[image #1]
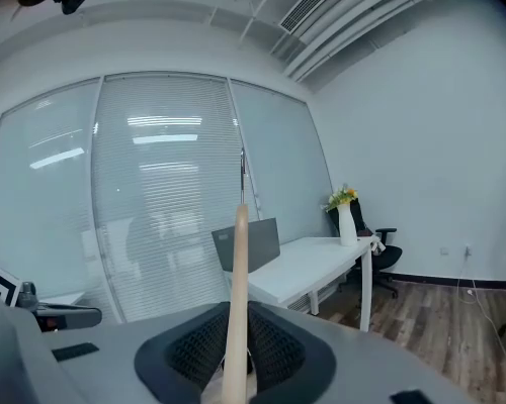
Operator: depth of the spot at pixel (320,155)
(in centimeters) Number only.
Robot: 175.9
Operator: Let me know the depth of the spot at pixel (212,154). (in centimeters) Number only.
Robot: 108.4
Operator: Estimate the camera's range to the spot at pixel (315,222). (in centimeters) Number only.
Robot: 149.5
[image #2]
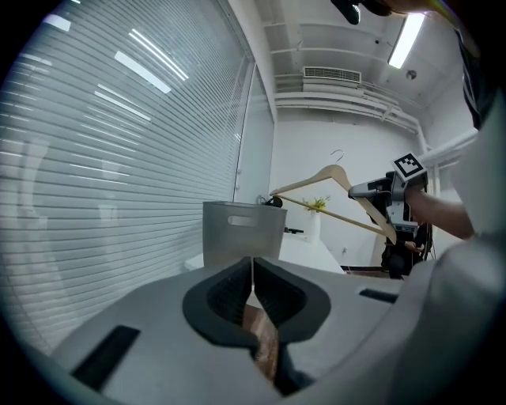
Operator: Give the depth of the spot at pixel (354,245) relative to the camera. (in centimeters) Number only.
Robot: 158.0
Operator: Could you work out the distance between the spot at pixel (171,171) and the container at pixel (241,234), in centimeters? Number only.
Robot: 31.0
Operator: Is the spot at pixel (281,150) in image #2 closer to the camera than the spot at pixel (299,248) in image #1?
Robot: No
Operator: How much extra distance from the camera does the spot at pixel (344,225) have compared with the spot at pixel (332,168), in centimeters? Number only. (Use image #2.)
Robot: 132.8
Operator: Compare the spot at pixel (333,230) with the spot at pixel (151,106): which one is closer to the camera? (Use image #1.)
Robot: spot at pixel (151,106)
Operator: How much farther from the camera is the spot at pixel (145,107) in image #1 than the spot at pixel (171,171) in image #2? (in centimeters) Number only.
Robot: 53.6
